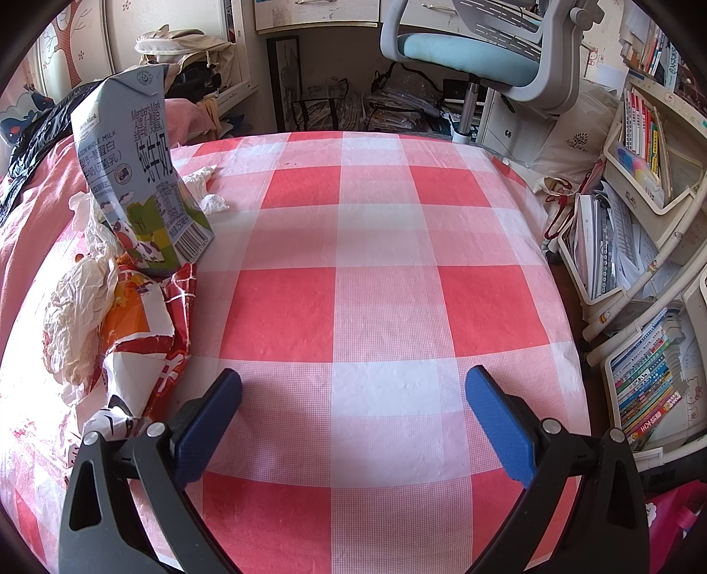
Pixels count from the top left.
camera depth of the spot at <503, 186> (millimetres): 196
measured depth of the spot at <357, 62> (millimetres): 985
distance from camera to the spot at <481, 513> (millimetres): 76
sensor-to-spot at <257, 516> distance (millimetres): 78
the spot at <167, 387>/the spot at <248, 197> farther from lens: spot at <248, 197>
